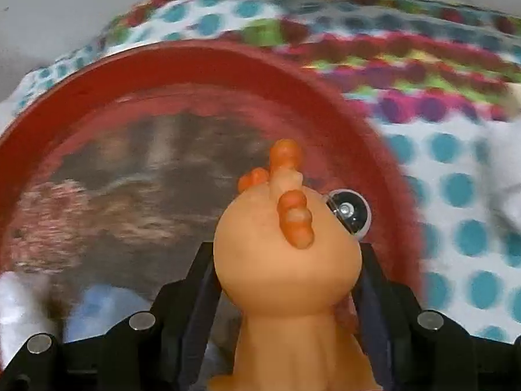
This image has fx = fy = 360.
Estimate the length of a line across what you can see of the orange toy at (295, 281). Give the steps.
True span ≈ 3.8 cm
Edges: (218, 279), (355, 284)
Span in the image = √((355 - 218)² + (284 - 279)²) = 137 px
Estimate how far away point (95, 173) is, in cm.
24.5
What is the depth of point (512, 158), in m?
0.186
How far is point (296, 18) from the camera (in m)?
0.308
